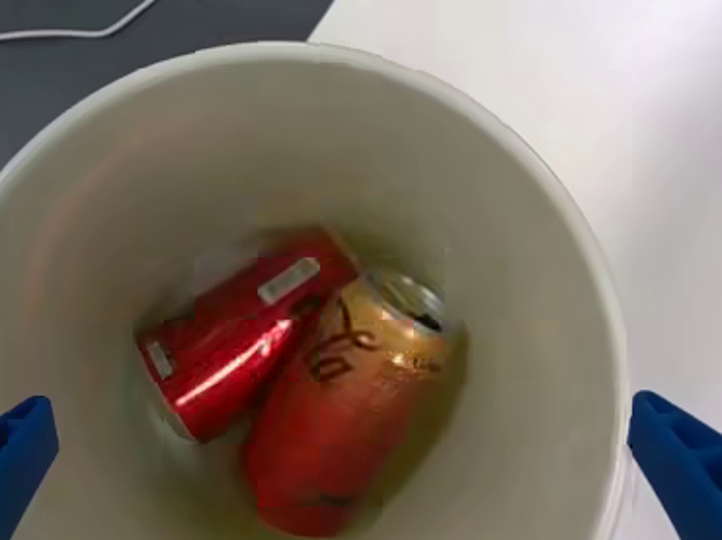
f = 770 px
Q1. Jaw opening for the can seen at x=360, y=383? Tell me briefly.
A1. A gripper closing on the can seen at x=360, y=383 needs an opening of about 6.3 centimetres.

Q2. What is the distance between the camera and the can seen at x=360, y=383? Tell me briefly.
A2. Relative to the camera, the can seen at x=360, y=383 sits at a depth of 34.8 centimetres.

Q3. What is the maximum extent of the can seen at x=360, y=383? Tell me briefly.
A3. The physical length of the can seen at x=360, y=383 comes to roughly 13.6 centimetres.

